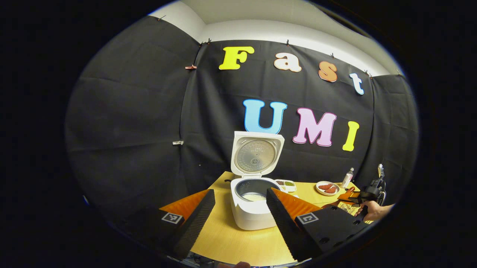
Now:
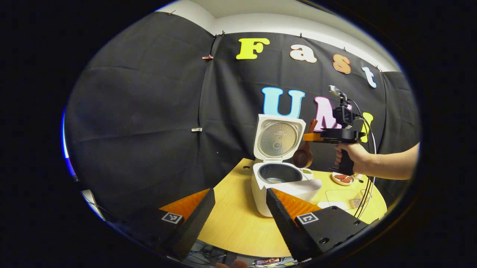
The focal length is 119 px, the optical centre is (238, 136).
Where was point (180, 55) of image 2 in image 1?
[163, 65]
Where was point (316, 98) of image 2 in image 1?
[299, 109]
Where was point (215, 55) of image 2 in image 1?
[199, 64]
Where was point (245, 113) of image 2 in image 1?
[226, 126]
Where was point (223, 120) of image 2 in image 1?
[204, 133]
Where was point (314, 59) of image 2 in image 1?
[299, 68]
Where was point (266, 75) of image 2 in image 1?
[248, 86]
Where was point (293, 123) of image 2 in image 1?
[271, 140]
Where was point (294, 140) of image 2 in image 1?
[273, 156]
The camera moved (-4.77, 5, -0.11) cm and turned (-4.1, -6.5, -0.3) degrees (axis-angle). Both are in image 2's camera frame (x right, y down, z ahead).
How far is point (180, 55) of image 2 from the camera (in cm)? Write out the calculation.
In image 1: (163, 65)
Lens distortion: too large to triangulate
Depth ≈ 60.6 cm
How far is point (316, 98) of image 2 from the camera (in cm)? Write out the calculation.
In image 1: (299, 109)
Lens distortion: too large to triangulate
Depth ≈ 73.8 cm
